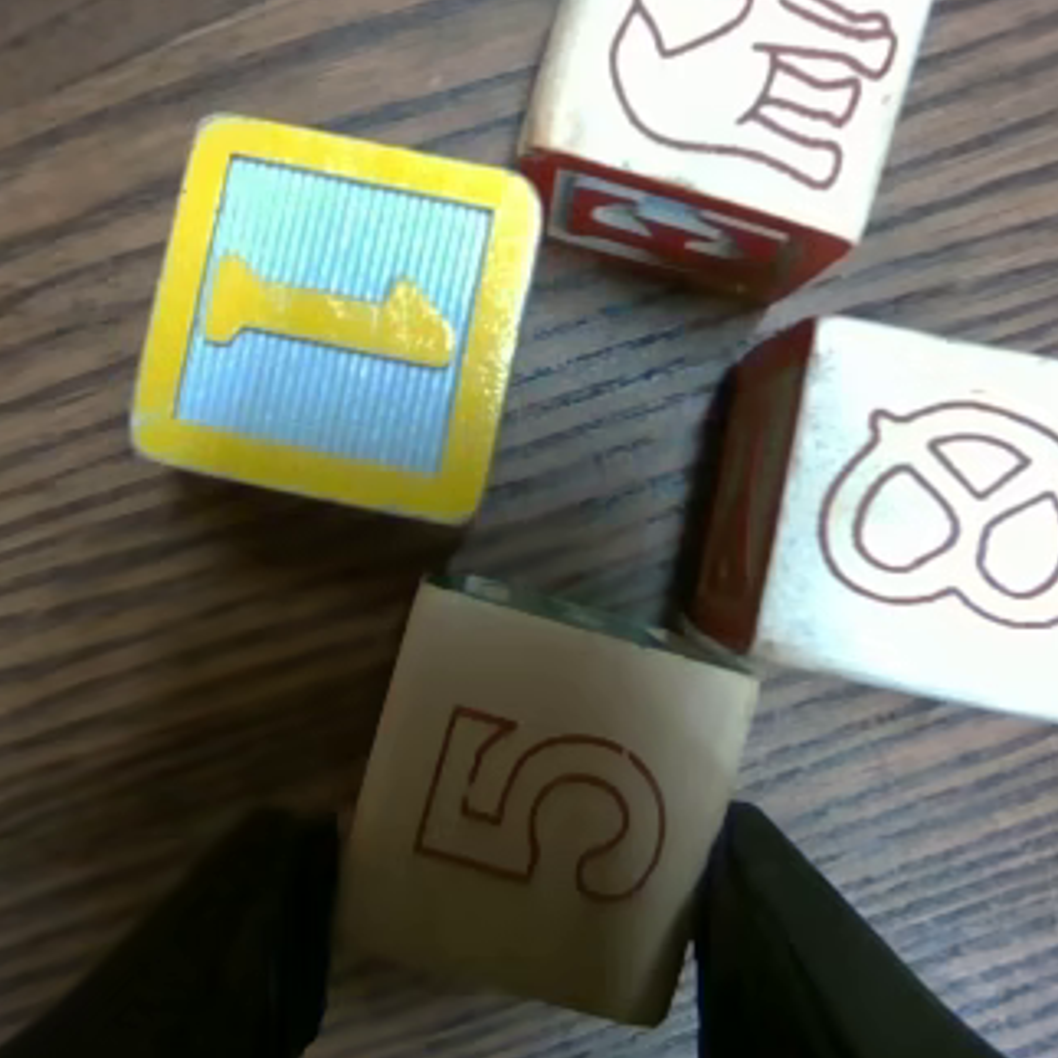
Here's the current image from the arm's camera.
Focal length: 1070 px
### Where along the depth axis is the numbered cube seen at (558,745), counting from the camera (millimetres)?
I'd estimate 85 mm.

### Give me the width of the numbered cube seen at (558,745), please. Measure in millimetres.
It measures about 28 mm.

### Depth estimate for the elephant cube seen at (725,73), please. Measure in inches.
That's 3 in.

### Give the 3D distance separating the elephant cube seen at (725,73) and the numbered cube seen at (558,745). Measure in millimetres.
They're about 56 mm apart.

